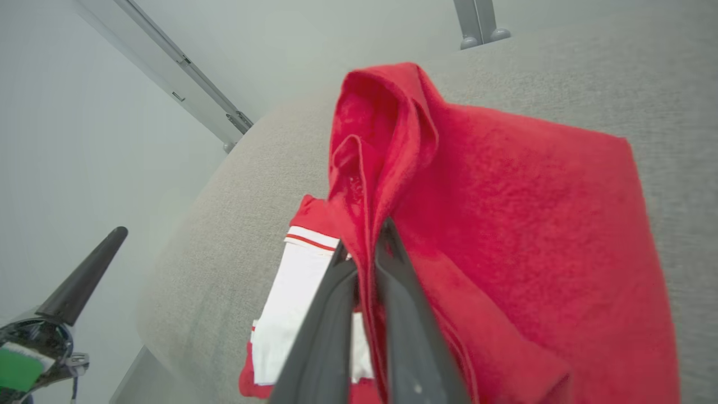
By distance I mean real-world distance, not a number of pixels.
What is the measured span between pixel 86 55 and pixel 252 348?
912 millimetres

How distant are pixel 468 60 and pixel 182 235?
477 millimetres

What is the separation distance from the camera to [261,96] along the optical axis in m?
1.086

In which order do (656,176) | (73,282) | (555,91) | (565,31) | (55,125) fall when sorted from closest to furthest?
(656,176) < (73,282) < (555,91) < (565,31) < (55,125)

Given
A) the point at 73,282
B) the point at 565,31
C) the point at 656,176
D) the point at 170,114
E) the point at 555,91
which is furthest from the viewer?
the point at 170,114

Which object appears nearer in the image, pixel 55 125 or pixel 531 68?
pixel 531 68

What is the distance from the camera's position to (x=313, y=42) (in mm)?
792

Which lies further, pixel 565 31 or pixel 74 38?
pixel 74 38

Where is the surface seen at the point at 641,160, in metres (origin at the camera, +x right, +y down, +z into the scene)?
(0.184, -0.026, 0.172)

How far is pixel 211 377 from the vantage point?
259 mm

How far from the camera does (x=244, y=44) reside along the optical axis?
0.895 metres

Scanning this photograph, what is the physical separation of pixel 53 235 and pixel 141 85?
0.459 meters

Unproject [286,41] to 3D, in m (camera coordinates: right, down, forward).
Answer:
(-0.212, -0.475, 0.822)

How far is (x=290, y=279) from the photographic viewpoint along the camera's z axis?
0.247m

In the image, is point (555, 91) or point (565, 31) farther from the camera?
point (565, 31)

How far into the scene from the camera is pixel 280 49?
856 mm

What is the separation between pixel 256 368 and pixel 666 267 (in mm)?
278

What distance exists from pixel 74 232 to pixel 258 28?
743 mm

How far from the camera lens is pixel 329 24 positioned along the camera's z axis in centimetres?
72.4

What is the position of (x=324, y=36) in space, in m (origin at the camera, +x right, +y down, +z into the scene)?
(-0.091, -0.452, 0.759)

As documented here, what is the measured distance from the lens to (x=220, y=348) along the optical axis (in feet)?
0.883

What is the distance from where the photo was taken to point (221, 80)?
3.617 feet

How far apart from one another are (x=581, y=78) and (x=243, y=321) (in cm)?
38.2
